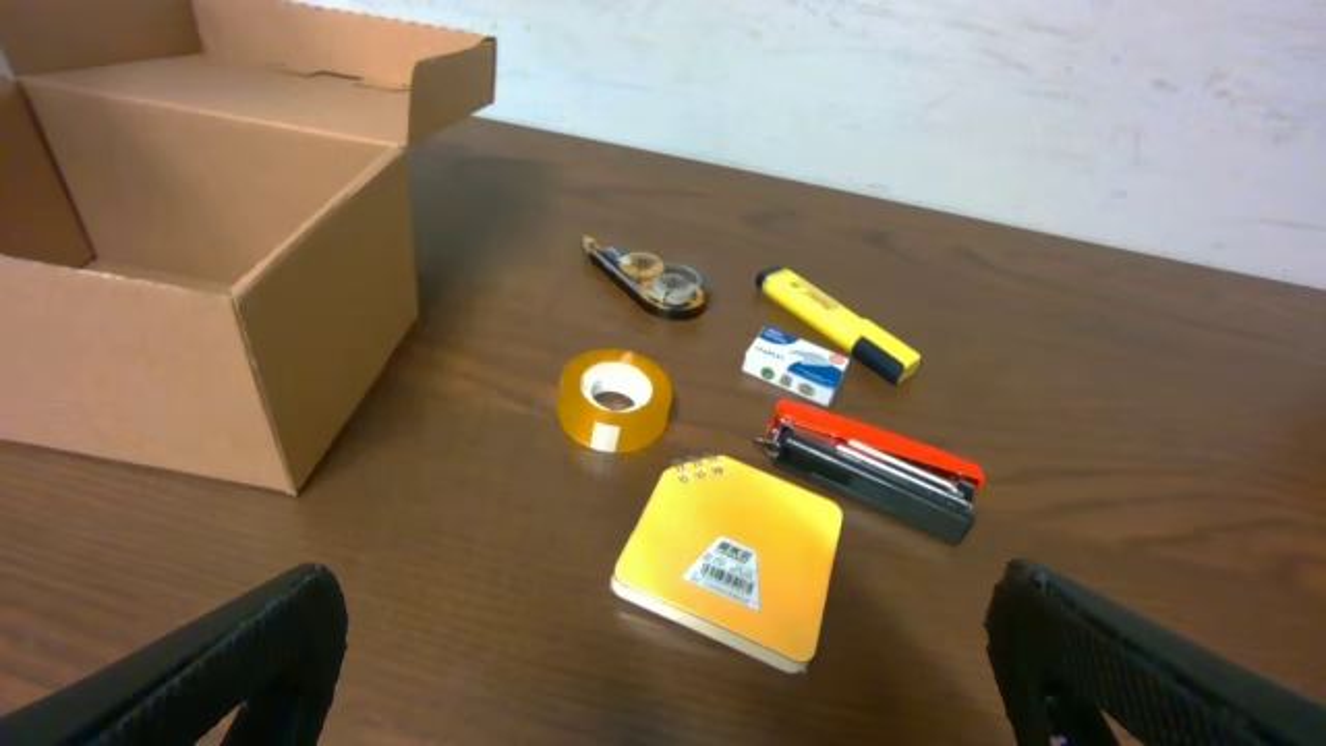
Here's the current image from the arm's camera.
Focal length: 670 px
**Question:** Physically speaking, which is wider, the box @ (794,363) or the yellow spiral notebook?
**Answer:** yellow spiral notebook

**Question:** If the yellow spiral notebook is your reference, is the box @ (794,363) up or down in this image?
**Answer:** up

